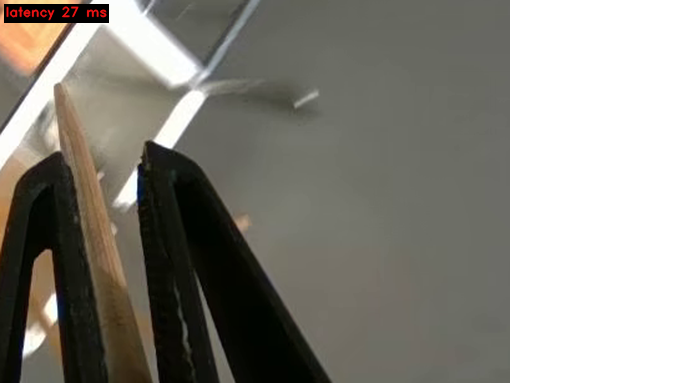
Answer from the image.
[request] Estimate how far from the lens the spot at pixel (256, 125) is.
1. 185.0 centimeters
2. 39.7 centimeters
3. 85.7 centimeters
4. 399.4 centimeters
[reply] 2. 39.7 centimeters
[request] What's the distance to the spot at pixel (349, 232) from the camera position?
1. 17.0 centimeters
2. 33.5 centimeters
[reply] 2. 33.5 centimeters
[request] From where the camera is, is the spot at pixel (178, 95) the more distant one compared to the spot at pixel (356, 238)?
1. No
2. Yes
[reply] 2. Yes
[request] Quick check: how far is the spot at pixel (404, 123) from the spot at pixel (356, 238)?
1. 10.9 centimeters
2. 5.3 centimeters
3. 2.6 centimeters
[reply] 2. 5.3 centimeters
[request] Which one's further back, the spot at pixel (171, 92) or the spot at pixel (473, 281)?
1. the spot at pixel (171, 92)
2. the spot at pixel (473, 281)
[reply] 1. the spot at pixel (171, 92)
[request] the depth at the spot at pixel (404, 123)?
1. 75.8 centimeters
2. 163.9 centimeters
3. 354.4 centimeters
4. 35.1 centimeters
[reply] 4. 35.1 centimeters
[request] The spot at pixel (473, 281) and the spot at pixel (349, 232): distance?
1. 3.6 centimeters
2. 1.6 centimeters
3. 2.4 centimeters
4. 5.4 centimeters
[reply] 4. 5.4 centimeters
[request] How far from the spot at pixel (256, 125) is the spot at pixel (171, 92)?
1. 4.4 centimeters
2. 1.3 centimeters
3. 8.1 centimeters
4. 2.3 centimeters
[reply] 1. 4.4 centimeters
